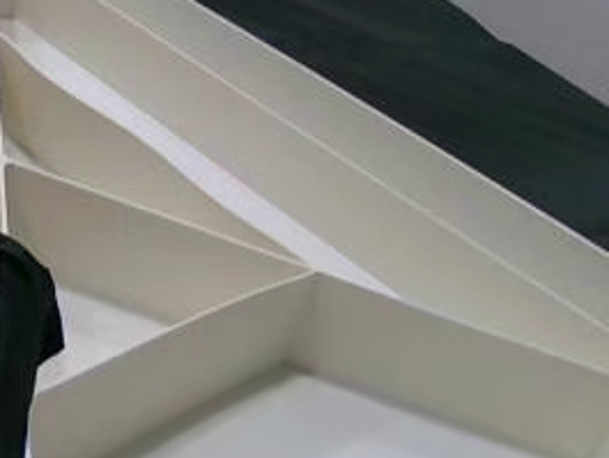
measured depth of the surface at <527, 123> (centimeters): 64.1
the surface at <403, 136> to the surface at <587, 360> dist (centimeters): 10.4
the surface at <162, 415> z-depth (centimeters): 23.5
the surface at <47, 295> ↔ the surface at <194, 40> distance (centimeters): 31.6
farther target (the surface at <47, 295>, the surface at <428, 390>): surface at <428, 390>
depth at the surface at <587, 360> (centimeters): 28.0
point-to-point distance the surface at <527, 123>–the surface at <428, 390> (centimeters): 40.5
